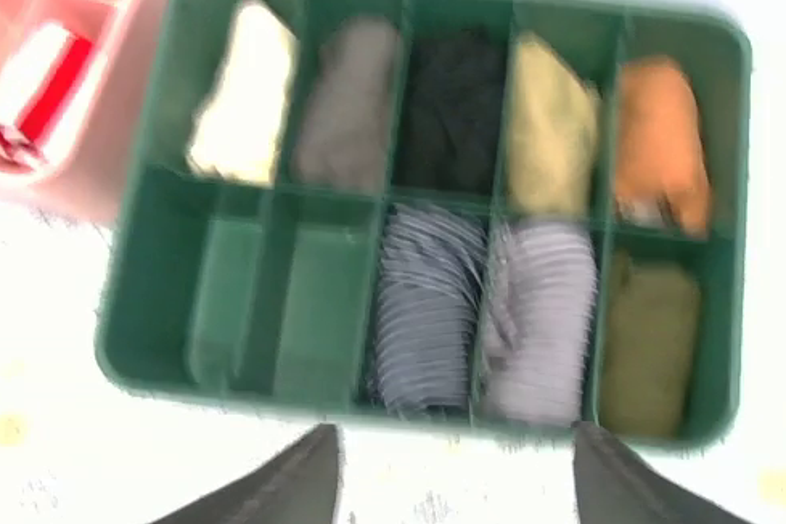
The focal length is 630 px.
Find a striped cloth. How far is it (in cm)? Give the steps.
Position in the image: (434, 249)
Endpoints: (416, 408), (438, 209)
Size in pixels = sqrt((438 - 416)^2 + (408 - 209)^2) = 200 px
True size ≈ 10.7 cm
Distance from the camera = focal length * true size / size in pixels = 630 * 10.7 / 200 = 33.7 cm
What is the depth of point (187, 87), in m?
0.338
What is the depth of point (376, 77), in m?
0.349
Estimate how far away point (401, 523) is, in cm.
36.6
